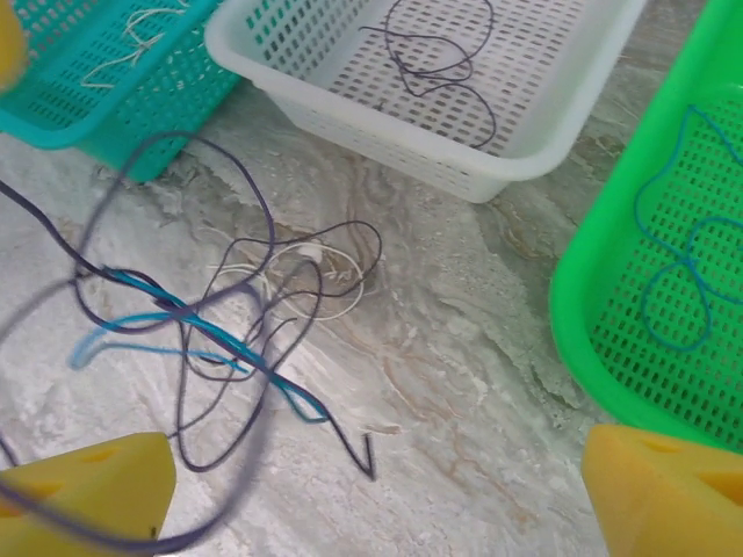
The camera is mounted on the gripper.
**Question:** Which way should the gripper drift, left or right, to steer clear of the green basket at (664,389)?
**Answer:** left

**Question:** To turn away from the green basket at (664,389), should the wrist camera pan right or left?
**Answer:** left

